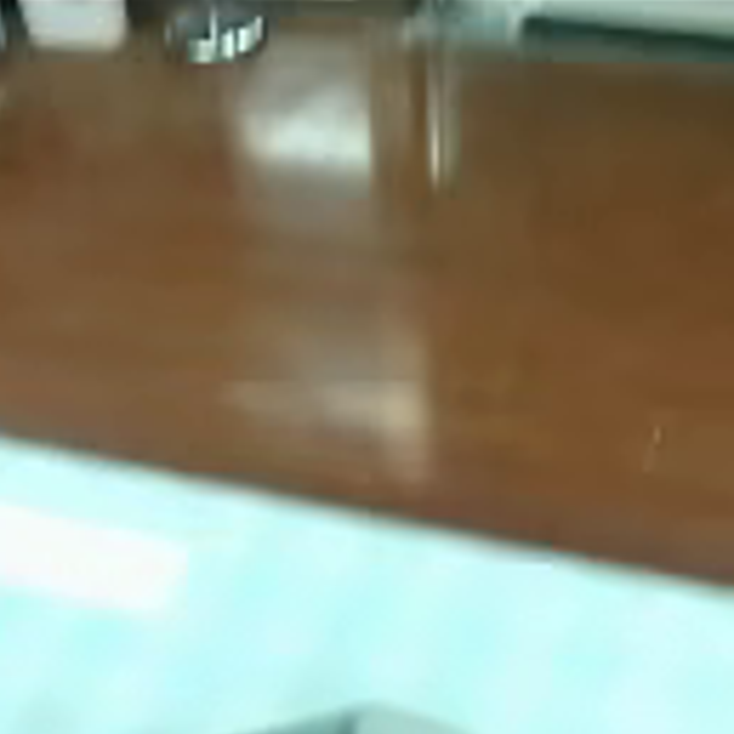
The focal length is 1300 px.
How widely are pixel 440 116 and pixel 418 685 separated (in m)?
0.678

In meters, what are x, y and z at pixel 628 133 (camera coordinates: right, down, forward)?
(0.249, -0.220, 1.282)

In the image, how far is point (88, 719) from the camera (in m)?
0.803

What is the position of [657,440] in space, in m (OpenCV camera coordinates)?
(0.216, 0.055, 0.969)

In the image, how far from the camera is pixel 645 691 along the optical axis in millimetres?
793

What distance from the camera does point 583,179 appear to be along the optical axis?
122.9cm

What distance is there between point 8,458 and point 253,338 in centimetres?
22.1

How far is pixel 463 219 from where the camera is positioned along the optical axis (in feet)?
3.915

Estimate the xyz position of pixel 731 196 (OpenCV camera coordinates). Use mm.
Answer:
(326, -151, 1198)

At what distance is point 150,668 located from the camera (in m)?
0.830

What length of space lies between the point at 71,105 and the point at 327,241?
357 millimetres

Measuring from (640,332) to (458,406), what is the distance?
171 mm

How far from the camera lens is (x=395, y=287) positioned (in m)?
1.123

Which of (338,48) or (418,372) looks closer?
(418,372)

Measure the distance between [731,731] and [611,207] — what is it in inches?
22.00

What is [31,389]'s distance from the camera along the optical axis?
41.11 inches

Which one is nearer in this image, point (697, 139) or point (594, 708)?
point (594, 708)

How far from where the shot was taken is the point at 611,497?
3.035ft

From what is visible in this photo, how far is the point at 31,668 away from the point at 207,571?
134 millimetres

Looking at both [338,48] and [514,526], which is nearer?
[514,526]

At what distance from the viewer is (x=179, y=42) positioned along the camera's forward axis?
1442 millimetres
